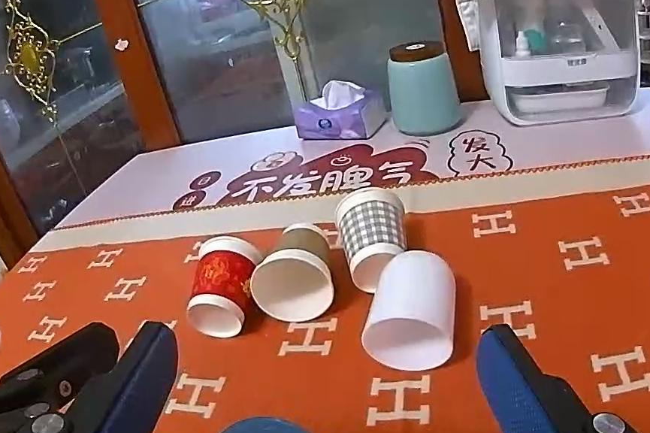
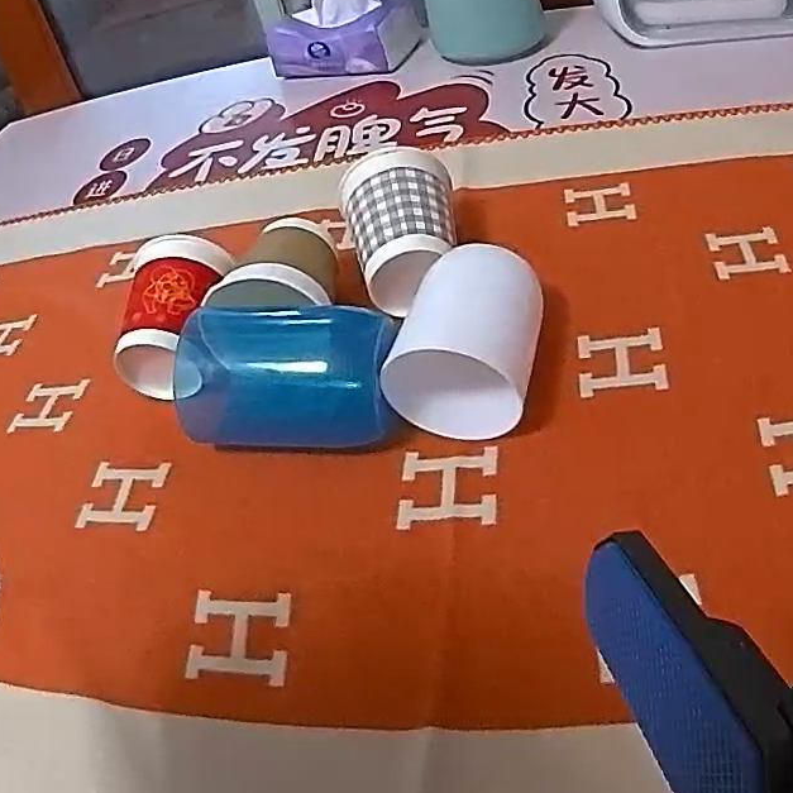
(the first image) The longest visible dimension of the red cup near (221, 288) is 10 centimeters.
